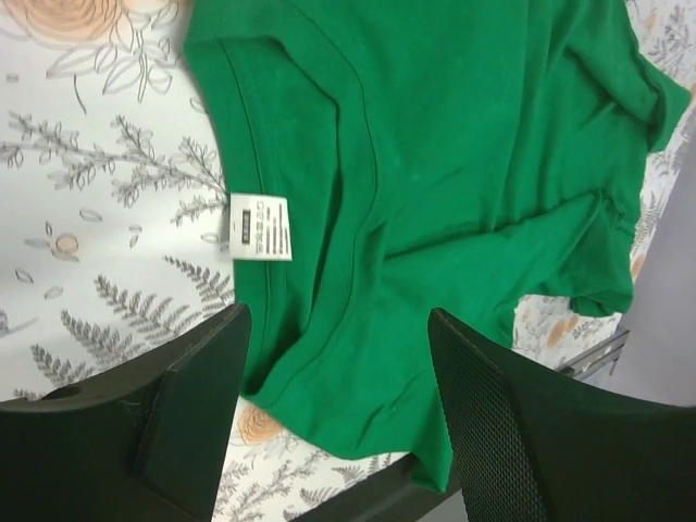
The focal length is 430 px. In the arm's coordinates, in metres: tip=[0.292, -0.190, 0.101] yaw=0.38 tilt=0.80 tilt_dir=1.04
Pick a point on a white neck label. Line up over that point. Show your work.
White neck label: at (262, 227)
Spot straight below the gripper: (239, 252)
Offset right in the image ≈ 0.014 m
Offset up in the image ≈ 0.010 m
Image right, in the arm's axes = (cos(yaw), sin(yaw)) = (cos(0.38), sin(0.38)) = (0.929, 0.371)
Image up, in the arm's axes = (-sin(yaw), cos(yaw)) = (-0.371, 0.929)
Move = offset right · image right + offset up · image up = 0.014 · (0.929, 0.371) + 0.010 · (-0.371, 0.929) = (0.009, 0.014) m
Goal = tip + move = (0.292, -0.190) + (0.009, 0.014) = (0.301, -0.176) m
Distance to move = √(0.009² + 0.014²) = 0.017 m
Lined up already (within 0.02 m)? 0.017 < 0.02, so yes
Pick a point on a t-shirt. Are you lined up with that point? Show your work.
T-shirt: at (457, 143)
Spot straight below the gripper: (239, 252)
Offset right in the image ≈ 0.133 m
Offset up in the image ≈ 0.040 m
Image right, in the arm's axes = (cos(yaw), sin(yaw)) = (cos(0.38), sin(0.38)) = (0.929, 0.371)
Image up, in the arm's axes = (-sin(yaw), cos(yaw)) = (-0.371, 0.929)
Move = offset right · image right + offset up · image up = 0.133 · (0.929, 0.371) + 0.040 · (-0.371, 0.929) = (0.109, 0.087) m
Goal = tip + move = (0.292, -0.190) + (0.109, 0.087) = (0.401, -0.103) m
Distance to move = √(0.109² + 0.087²) = 0.139 m
Lined up (within 0.02 m)? 0.139 ≥ 0.02, so no
